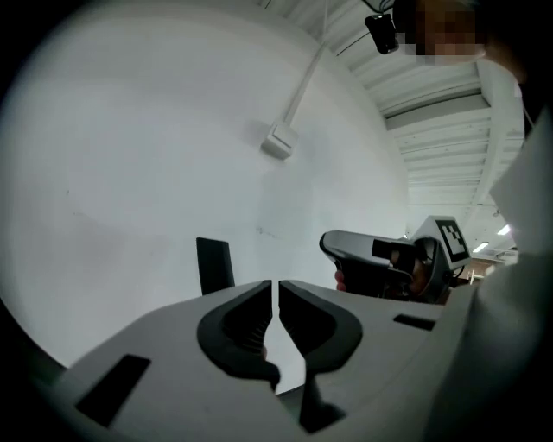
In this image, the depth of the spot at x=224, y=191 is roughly 31.6 cm.
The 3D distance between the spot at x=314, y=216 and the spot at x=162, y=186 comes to 46.6 cm.
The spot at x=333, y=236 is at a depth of 15.2 cm.
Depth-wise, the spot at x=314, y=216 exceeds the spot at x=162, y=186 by 21.9 cm.
